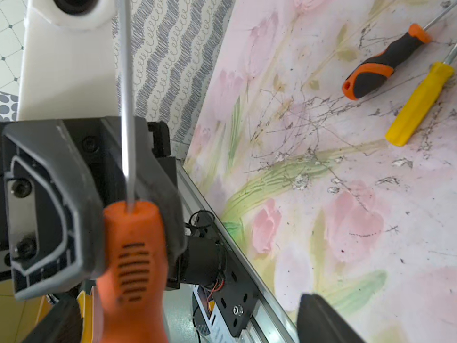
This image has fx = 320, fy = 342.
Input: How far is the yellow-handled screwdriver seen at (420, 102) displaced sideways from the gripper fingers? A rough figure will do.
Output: Close to 19 centimeters right.
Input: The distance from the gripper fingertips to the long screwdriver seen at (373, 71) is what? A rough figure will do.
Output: approx 28 centimeters
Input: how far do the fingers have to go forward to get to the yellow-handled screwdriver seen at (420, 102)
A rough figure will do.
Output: Close to 18 centimeters.
